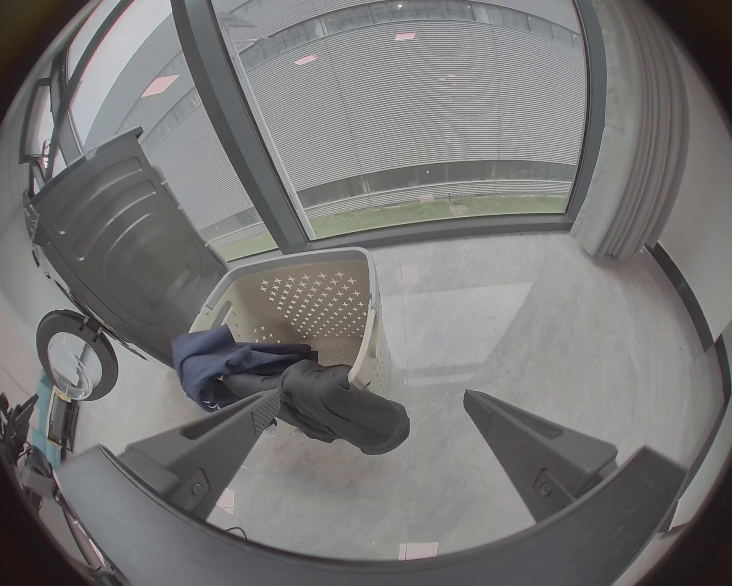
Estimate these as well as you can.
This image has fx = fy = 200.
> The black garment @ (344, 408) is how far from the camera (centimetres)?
19.7 centimetres
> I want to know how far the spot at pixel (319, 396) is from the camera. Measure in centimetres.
19.0 centimetres
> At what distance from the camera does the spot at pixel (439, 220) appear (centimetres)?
89.2 centimetres
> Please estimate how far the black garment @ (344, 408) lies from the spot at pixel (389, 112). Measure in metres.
0.876 metres
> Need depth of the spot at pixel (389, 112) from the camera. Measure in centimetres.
56.8 centimetres
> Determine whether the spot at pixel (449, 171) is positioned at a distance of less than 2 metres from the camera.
yes
